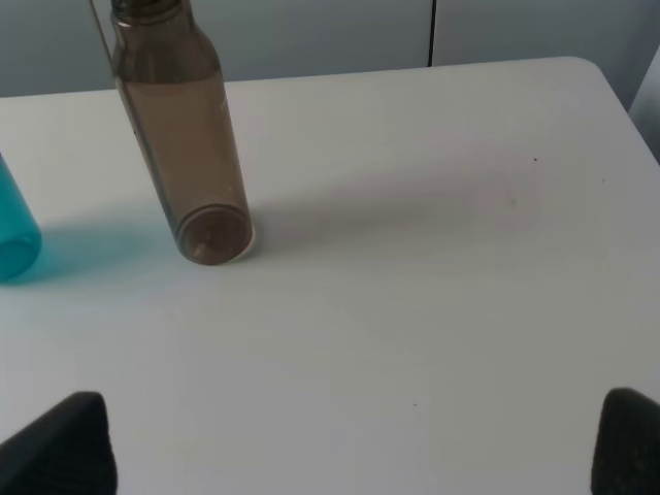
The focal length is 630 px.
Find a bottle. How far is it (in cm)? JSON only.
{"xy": [166, 64], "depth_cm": 35.9}
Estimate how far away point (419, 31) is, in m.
0.761
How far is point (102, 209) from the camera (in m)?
0.530
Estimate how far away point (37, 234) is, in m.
0.493
